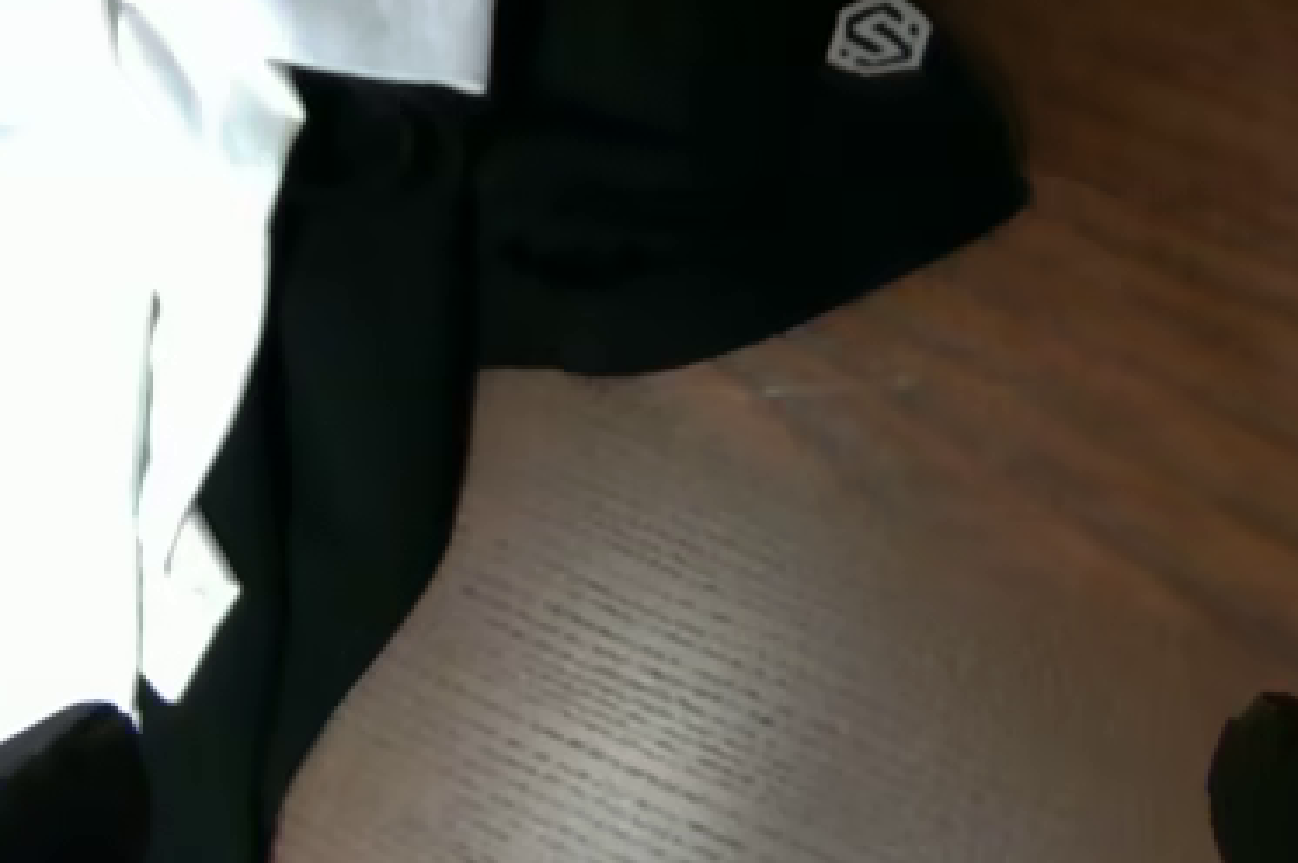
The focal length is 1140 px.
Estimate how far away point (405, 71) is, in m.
0.196
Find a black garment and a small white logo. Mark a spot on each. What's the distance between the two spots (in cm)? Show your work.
Black garment: at (600, 220), depth ≈ 21.3 cm
Small white logo: at (878, 40), depth ≈ 20.9 cm
Offset in the image plane ≈ 6.1 cm
Depth offset = 21.3 - 20.9 = 0.4 cm
Total distance = √(offset in the image plane² + depth offset²) = √(6.1² + 0.4²) = 6.1 cm
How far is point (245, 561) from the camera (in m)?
0.236
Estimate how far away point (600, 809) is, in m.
0.239
